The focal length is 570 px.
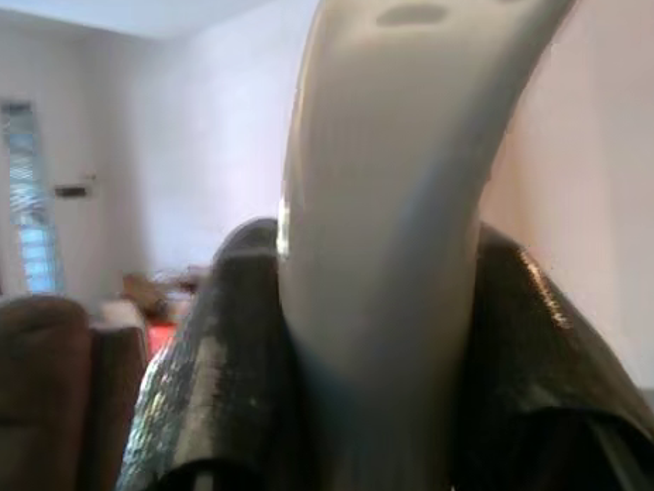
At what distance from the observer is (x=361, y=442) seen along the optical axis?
6.5 cm

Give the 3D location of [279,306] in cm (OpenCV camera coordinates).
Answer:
(-0.5, 0.7, 6.4)

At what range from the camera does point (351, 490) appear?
68mm

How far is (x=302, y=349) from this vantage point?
63 millimetres

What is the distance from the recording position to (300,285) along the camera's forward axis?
0.061m

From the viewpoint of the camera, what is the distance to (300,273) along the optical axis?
6.1 cm

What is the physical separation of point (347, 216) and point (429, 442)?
2.8 cm

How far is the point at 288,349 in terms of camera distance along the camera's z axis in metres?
0.063

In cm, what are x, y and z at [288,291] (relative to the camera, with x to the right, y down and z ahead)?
(-0.4, 0.5, 6.3)

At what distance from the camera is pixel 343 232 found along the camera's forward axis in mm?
58

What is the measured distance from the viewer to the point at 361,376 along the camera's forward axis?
6.2cm

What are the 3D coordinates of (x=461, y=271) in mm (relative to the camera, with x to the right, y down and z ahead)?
(14, 3, 59)

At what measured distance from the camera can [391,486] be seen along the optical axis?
0.067 metres
